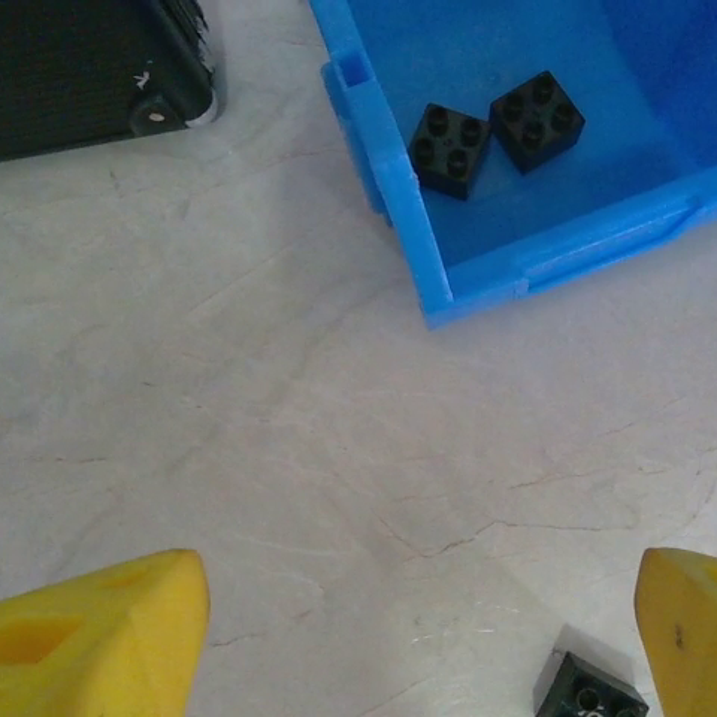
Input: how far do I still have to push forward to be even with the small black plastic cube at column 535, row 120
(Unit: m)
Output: 0.215 meters
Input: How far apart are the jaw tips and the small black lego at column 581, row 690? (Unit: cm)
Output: 17.7 centimeters
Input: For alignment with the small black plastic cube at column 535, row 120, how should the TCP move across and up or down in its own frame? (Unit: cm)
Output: 5.3 centimeters right, then 5.4 centimeters up
